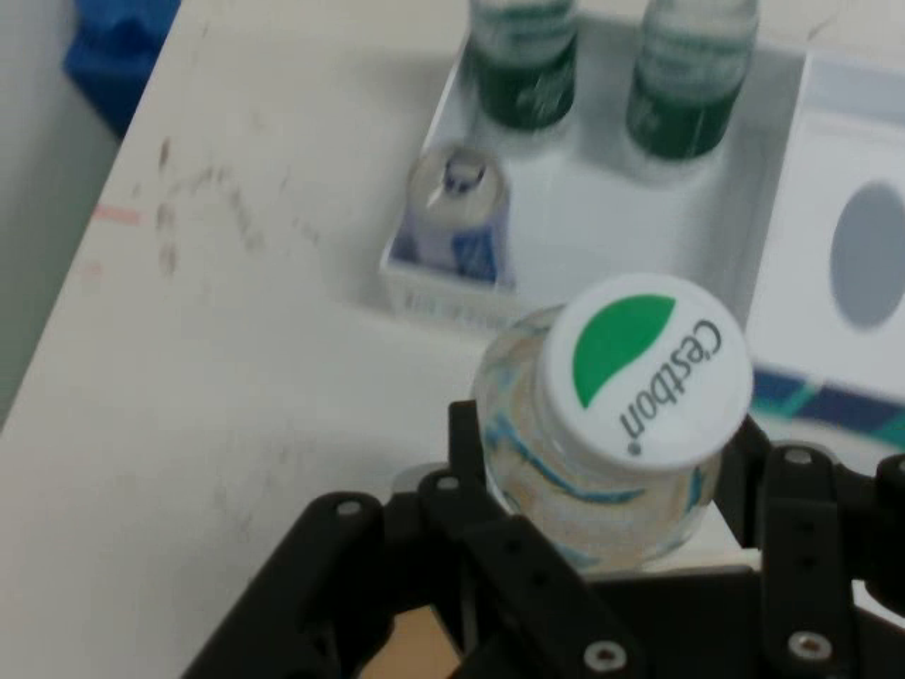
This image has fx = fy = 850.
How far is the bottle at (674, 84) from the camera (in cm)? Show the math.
Physical size ≈ 5.6 cm
Edge pixels: (634, 77), (737, 95)
Apparent size = √((737 - 634)² + (95 - 77)²) = 105 px
Distance from the camera = focal length × physical size / apparent size = 850 × 5.6 / 105 = 45.3 cm
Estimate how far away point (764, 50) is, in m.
0.494
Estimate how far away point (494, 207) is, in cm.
40.8
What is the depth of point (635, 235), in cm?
53.6
